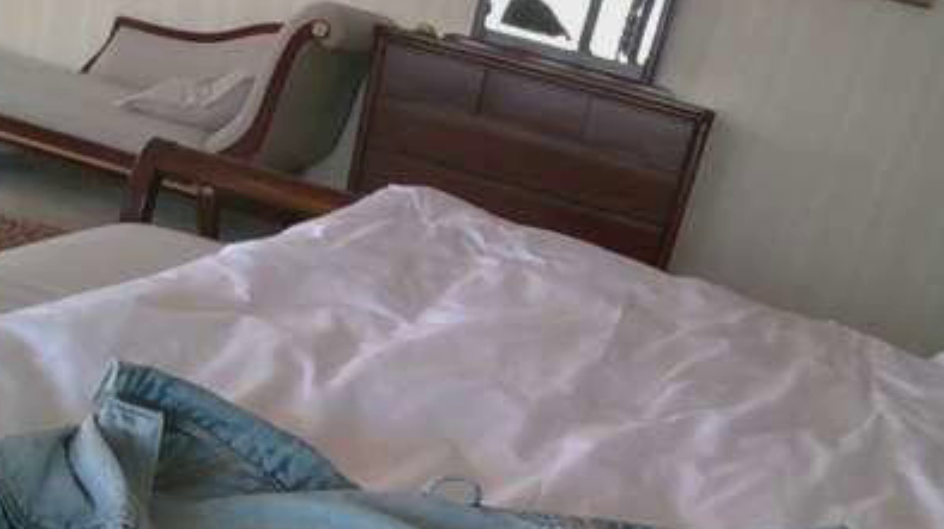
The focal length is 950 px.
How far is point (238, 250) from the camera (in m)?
1.092
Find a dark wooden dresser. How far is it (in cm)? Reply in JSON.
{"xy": [585, 156], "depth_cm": 312.5}
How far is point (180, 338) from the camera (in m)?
0.797
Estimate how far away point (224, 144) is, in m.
3.046
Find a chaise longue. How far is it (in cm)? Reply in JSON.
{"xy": [293, 75], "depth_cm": 298.2}
